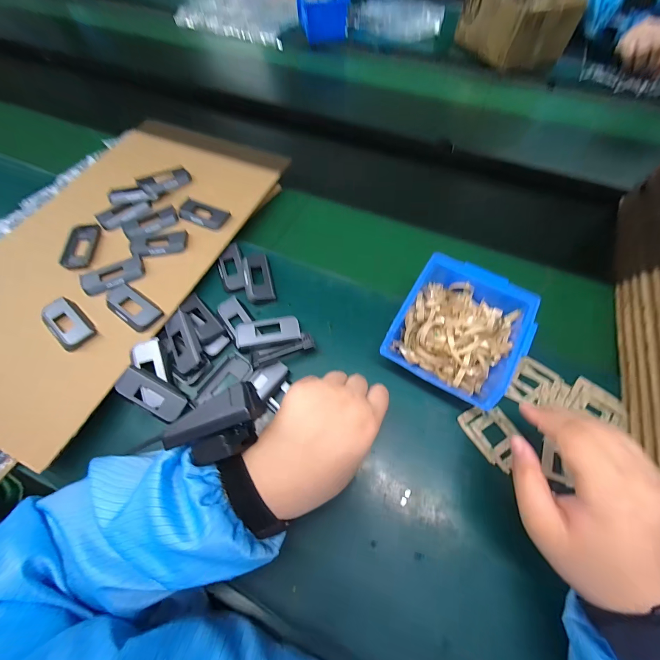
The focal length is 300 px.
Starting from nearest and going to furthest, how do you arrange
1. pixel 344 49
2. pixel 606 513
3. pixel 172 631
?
pixel 606 513
pixel 172 631
pixel 344 49

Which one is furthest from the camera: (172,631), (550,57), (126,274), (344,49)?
(344,49)

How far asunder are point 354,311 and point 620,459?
0.875 feet

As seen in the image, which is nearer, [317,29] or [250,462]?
[250,462]

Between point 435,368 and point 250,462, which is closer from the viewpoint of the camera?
point 250,462

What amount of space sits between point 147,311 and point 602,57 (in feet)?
3.605

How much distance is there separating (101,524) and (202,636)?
104mm

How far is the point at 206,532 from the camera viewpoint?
0.609 feet

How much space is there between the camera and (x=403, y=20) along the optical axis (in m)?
0.745

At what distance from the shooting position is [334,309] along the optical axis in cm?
38.8

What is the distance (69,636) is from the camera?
18.0cm

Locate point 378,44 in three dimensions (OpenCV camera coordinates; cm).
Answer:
(11.6, -69.0, 73.6)

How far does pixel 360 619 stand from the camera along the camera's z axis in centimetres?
25.4

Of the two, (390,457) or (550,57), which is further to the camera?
(550,57)

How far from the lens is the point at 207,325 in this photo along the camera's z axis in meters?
0.366

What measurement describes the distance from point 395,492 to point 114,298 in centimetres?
38.2

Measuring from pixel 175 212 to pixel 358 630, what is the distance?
515 mm

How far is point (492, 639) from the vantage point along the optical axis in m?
0.251

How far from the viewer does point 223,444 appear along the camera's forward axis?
0.694 feet

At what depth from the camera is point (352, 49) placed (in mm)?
751

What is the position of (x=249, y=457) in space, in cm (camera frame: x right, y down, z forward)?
(-5.9, 9.3, 22.3)

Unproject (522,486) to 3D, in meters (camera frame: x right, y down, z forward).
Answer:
(0.145, 0.118, 0.229)

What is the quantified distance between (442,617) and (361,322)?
28.5cm
